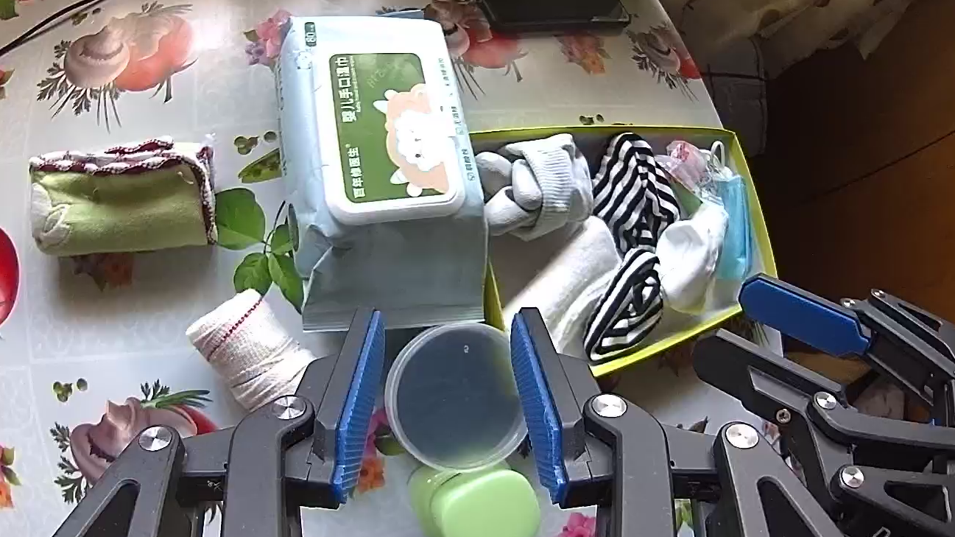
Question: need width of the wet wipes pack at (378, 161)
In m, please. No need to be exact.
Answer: Roughly 0.09 m

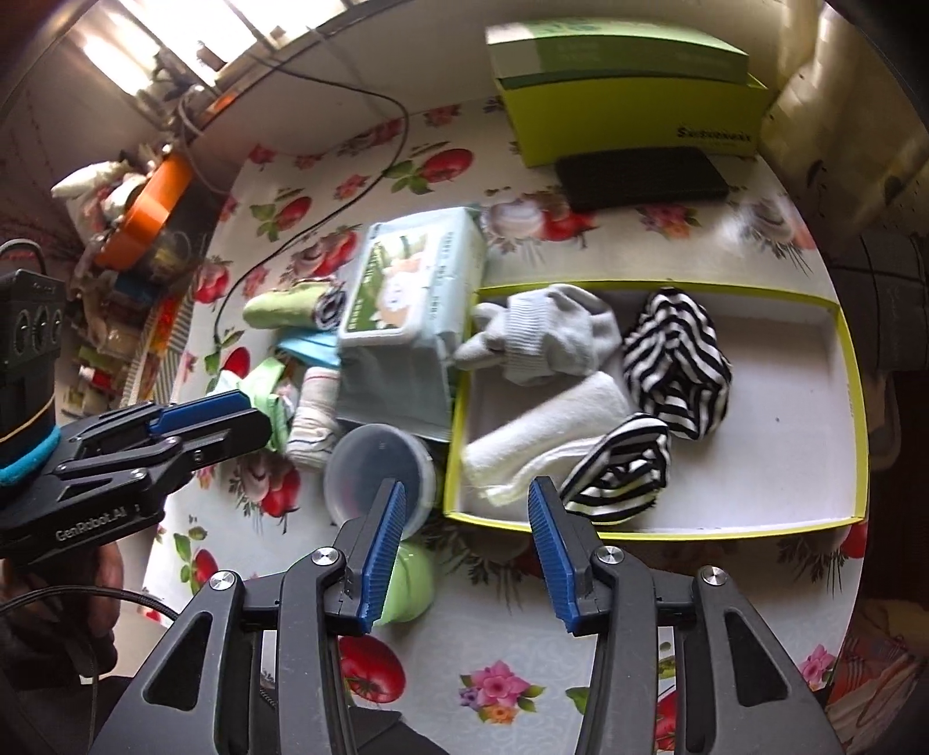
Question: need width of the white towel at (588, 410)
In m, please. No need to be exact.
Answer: Roughly 0.04 m

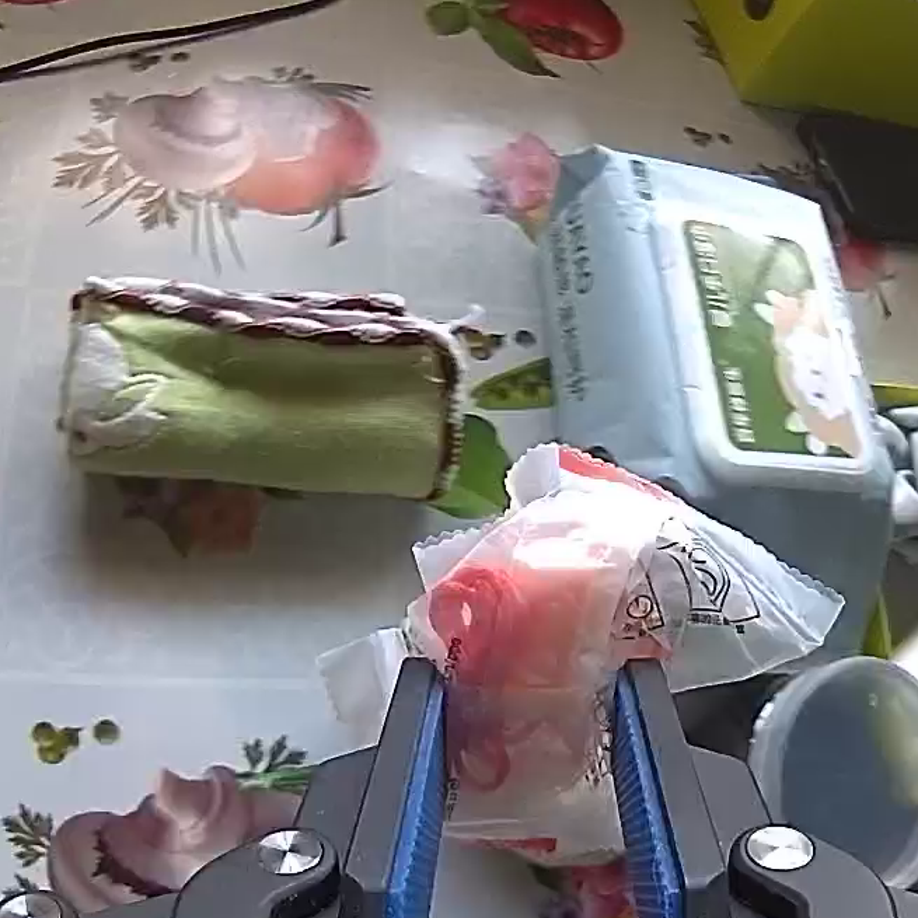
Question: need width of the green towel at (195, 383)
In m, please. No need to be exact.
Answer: Roughly 0.05 m

